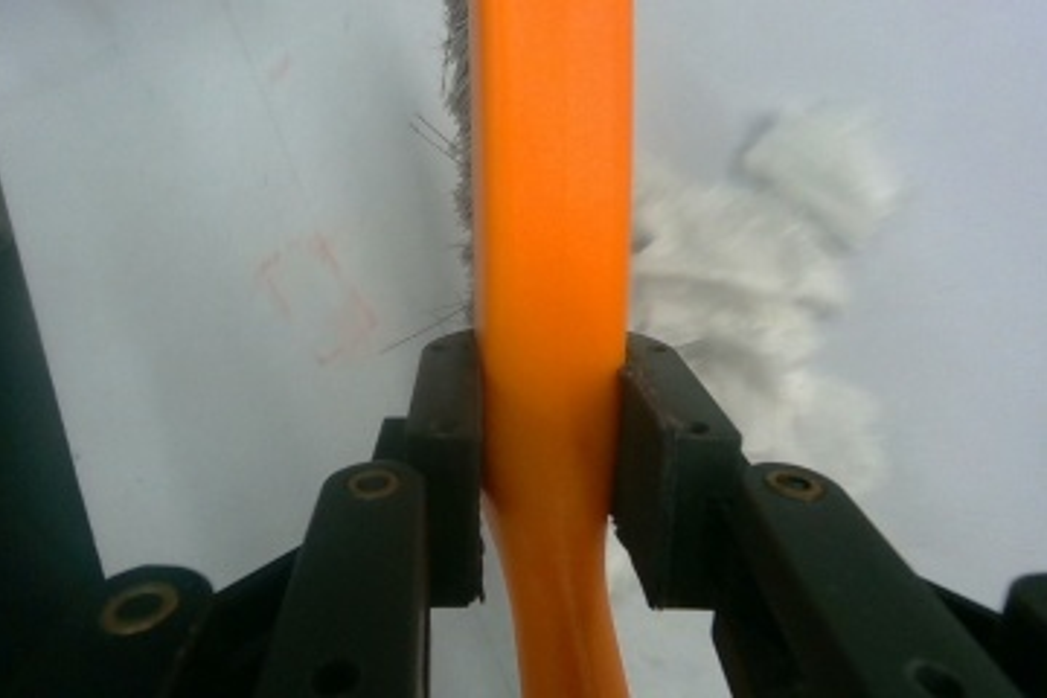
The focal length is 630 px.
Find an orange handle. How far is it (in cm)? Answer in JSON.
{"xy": [551, 45], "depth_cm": 8.3}
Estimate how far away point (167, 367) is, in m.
0.224
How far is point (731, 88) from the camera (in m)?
0.231
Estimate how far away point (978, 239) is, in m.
0.210
